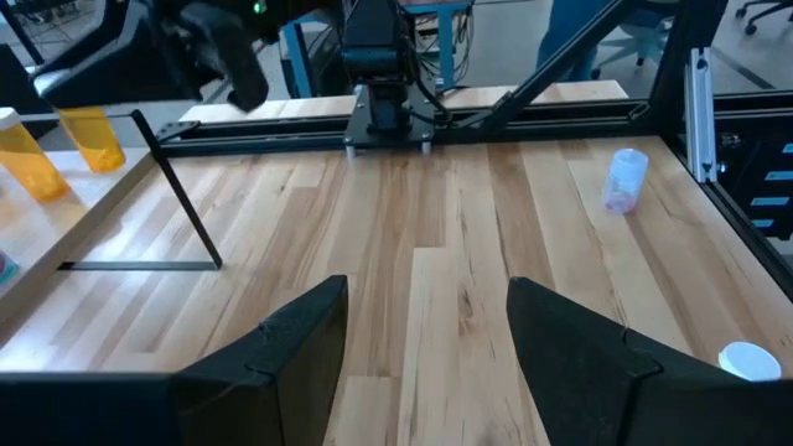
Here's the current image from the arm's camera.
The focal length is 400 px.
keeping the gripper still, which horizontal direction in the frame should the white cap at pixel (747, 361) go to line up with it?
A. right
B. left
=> B. left
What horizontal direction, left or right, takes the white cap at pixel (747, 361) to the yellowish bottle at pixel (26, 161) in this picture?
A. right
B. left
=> B. left
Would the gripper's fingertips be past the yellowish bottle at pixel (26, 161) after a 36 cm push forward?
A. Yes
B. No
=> A. Yes
